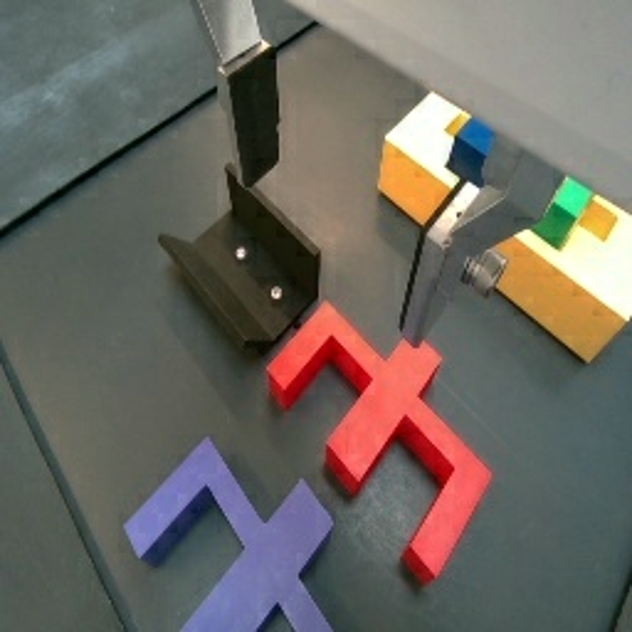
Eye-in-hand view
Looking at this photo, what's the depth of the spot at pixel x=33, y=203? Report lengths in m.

It's about 0.398 metres away.

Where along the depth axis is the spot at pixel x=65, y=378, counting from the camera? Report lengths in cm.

Maybe 32.5 centimetres.

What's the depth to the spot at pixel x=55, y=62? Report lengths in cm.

Approximately 40.7 centimetres.

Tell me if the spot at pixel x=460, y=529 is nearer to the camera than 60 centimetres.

Yes

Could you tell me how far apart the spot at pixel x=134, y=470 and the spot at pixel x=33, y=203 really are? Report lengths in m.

It's about 0.257 metres.

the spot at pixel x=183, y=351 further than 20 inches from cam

No

